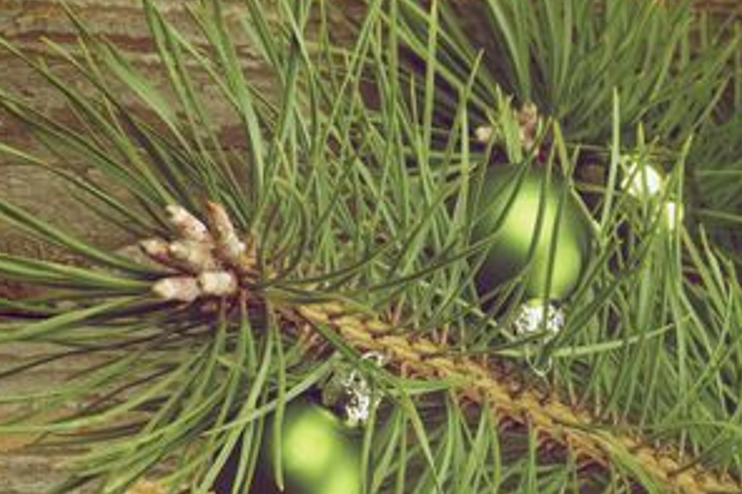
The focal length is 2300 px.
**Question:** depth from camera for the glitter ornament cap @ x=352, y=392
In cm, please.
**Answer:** 46.0 cm

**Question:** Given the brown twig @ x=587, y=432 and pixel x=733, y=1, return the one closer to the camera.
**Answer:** The brown twig @ x=587, y=432

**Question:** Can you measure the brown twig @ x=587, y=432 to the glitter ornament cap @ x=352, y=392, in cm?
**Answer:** 5.3 cm

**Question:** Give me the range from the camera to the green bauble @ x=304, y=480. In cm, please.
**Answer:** 44.9 cm

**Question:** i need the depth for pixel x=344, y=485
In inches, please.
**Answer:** 17.9 in

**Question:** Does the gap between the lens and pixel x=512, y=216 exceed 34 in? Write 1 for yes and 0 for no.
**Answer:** 0

